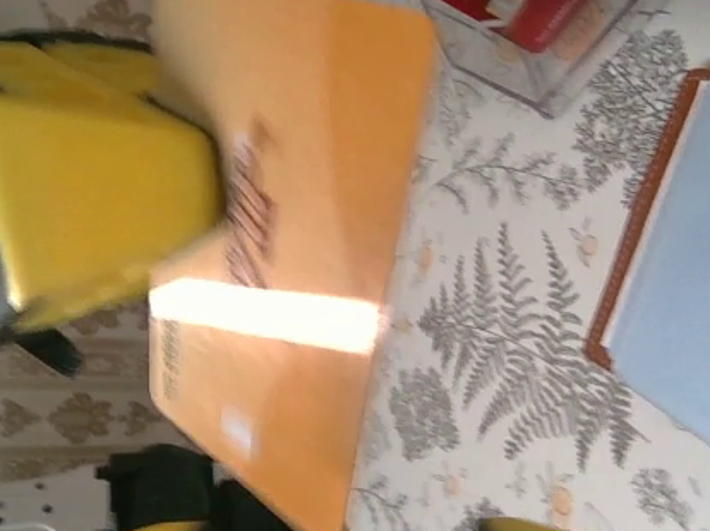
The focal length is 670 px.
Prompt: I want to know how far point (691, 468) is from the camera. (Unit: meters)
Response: 0.209 m.

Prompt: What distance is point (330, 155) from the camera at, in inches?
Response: 3.5 in.

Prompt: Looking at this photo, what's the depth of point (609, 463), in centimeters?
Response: 24.0 cm.

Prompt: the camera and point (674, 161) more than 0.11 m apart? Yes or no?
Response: Yes.

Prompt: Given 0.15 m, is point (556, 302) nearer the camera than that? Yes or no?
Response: No.

